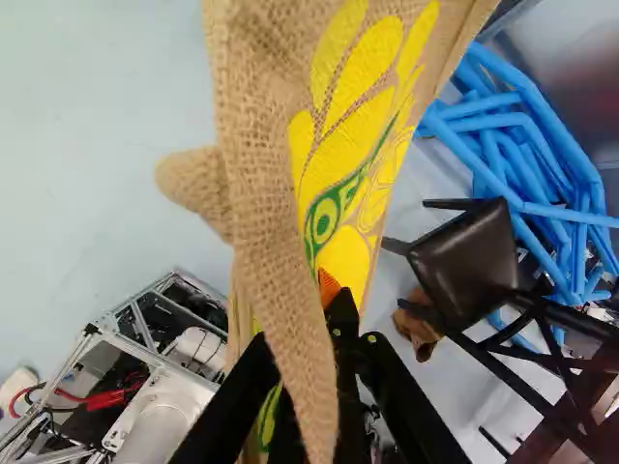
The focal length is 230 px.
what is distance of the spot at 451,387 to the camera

approximately 56.7 inches

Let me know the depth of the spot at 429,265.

approximately 30.8 inches

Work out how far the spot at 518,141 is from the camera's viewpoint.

approximately 41.9 inches

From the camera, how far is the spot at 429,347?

approximately 39.3 inches

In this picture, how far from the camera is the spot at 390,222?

approximately 46.2 inches

